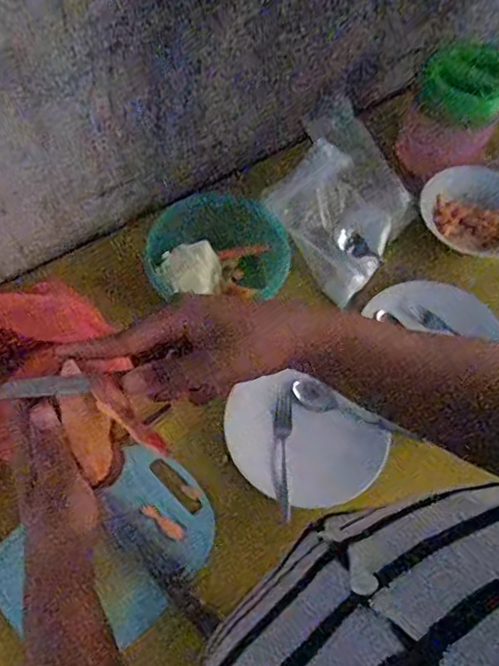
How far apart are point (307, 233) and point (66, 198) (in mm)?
326

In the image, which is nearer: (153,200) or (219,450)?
(219,450)

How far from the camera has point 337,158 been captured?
0.791 meters

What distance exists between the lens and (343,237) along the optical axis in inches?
31.48

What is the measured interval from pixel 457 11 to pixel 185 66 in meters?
0.354

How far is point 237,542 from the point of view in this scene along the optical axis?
0.611 m

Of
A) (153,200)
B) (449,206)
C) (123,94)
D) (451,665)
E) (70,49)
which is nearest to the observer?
(451,665)

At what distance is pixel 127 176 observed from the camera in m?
0.728

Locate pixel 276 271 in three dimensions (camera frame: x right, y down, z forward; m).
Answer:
(0.037, -0.085, 0.790)

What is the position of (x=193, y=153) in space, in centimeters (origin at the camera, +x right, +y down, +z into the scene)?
(-7.6, -23.8, 75.4)

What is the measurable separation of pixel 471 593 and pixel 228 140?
655 mm

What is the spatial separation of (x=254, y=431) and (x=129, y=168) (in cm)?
37.4

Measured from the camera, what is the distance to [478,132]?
84.6 centimetres

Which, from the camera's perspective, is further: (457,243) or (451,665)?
(457,243)

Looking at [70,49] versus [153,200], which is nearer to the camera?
[70,49]

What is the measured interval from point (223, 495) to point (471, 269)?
477 mm

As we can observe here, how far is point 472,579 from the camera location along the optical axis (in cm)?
23.4

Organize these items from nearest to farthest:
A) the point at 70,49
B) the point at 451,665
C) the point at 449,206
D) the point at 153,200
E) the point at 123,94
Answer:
the point at 451,665, the point at 70,49, the point at 123,94, the point at 153,200, the point at 449,206

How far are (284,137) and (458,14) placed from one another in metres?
0.259

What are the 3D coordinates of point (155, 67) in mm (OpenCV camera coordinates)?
(-114, -317, 684)

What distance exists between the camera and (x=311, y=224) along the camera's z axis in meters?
0.796

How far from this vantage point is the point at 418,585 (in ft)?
0.796

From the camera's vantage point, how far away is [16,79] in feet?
1.980
